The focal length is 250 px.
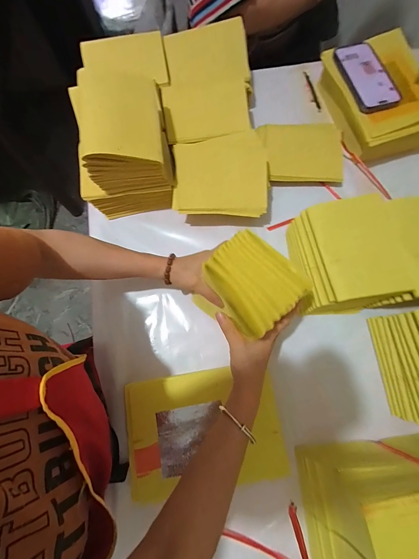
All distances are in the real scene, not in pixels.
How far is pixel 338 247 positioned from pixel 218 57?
1.478 ft

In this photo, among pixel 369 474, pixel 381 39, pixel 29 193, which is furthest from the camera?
pixel 29 193

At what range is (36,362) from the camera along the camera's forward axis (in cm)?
21.7

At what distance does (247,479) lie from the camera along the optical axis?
0.374 metres

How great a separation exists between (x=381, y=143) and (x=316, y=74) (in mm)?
289

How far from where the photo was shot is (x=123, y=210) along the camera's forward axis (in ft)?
1.671

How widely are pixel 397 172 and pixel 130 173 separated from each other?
547mm

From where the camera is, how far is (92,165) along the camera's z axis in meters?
0.378

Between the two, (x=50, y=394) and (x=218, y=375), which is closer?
(x=50, y=394)

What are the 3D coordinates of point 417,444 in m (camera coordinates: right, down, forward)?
(0.313, 0.249, 0.376)

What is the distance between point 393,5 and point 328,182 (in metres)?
0.938

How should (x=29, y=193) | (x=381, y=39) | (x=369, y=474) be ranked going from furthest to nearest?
(x=29, y=193) → (x=381, y=39) → (x=369, y=474)

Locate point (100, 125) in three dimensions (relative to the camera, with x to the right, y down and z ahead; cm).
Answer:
(-29.8, -42.1, 68.2)

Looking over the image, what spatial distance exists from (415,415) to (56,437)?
1.553 ft

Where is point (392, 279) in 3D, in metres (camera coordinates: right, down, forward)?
(0.261, 0.000, 0.356)

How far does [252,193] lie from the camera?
17.98 inches

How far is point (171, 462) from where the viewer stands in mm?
379

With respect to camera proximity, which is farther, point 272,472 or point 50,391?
point 272,472

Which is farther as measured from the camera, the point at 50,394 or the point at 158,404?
the point at 158,404

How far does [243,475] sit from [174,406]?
142mm

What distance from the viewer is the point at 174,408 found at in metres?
0.397

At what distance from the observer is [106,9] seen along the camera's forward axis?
1.178 m

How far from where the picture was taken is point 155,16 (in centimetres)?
84.6
